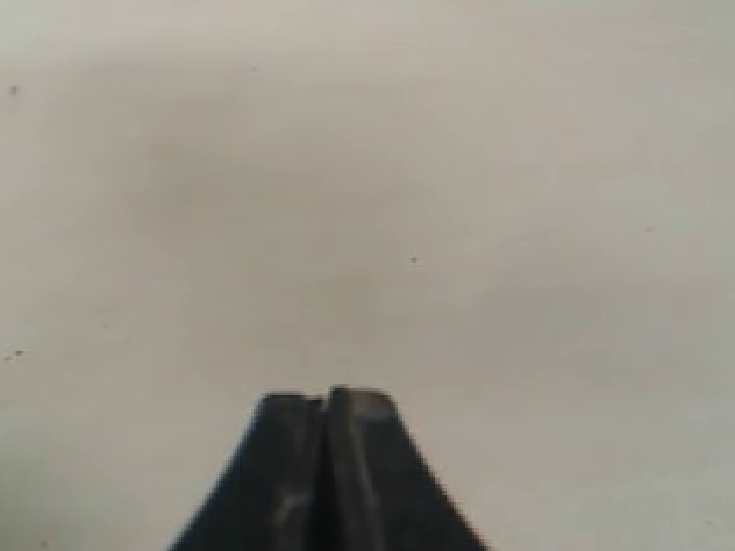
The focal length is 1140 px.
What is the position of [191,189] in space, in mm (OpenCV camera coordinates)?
(-68, -33, 439)

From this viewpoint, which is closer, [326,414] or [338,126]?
[326,414]

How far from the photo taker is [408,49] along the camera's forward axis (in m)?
0.516

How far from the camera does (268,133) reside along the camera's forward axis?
467 millimetres

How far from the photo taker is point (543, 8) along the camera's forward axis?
21.35 inches

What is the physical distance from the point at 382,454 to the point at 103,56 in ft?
1.471

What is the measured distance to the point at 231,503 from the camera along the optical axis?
3.66 inches

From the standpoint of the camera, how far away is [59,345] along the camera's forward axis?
37.6cm

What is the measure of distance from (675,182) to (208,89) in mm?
200

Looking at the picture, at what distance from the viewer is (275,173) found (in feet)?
1.463

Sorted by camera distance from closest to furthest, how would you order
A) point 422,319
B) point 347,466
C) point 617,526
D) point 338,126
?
point 347,466
point 617,526
point 422,319
point 338,126

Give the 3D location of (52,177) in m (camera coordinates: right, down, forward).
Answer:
(-0.124, -0.038, 0.447)

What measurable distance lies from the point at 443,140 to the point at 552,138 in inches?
1.73

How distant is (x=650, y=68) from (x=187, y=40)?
21.0cm

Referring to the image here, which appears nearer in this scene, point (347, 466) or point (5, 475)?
point (347, 466)

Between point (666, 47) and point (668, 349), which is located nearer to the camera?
point (668, 349)

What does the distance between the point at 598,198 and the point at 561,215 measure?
0.058 feet

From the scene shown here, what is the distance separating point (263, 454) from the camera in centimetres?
10.1

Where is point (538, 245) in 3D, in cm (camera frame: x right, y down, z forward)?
(6.1, -1.1, 41.1)

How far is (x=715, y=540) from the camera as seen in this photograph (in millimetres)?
318

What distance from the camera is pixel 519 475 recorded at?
335mm

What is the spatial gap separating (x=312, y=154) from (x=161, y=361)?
0.122 meters

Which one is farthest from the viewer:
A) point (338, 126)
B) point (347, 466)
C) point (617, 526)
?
point (338, 126)
